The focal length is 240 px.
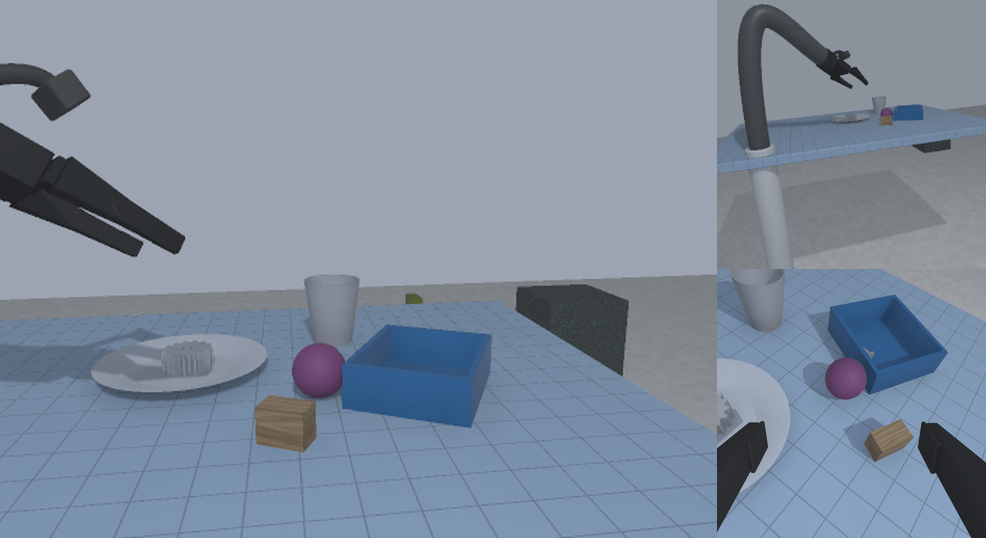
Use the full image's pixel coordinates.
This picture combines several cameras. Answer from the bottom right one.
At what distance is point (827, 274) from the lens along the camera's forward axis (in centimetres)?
50.3

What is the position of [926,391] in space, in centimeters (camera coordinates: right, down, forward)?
(11.7, -1.9, 37.2)

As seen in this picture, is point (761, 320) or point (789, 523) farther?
point (761, 320)

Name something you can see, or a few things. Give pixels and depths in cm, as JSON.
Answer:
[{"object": "cup", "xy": [761, 298], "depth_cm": 32.2}, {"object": "plate", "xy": [746, 405], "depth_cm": 30.1}, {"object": "ball", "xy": [845, 378], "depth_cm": 29.3}, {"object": "tray", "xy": [886, 341], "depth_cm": 41.5}, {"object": "bolt", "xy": [869, 353], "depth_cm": 38.0}, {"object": "block", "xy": [888, 440], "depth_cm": 27.6}]

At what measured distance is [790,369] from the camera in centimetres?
35.0

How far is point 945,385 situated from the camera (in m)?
0.39

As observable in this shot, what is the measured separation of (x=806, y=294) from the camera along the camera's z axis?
1.490 feet

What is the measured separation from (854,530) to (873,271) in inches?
20.75

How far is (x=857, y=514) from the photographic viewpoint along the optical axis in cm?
25.9

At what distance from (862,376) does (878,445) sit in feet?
0.29

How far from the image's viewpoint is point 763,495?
0.25 m

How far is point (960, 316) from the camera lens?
0.50m

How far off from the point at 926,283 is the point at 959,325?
2131 millimetres

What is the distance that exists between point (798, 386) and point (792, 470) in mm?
120

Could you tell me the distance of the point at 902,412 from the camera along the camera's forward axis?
1.124ft

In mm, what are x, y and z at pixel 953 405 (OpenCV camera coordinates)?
(154, 3, 366)
